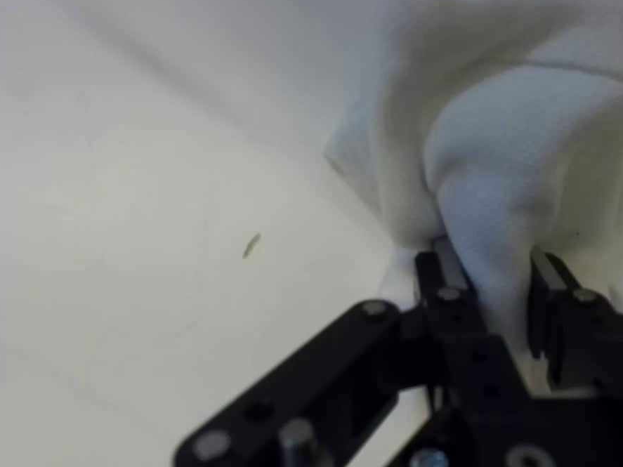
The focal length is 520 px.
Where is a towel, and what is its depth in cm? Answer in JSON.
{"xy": [480, 142], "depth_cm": 14.5}
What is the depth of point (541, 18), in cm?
14.1
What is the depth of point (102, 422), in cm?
25.0
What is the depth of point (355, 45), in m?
0.159
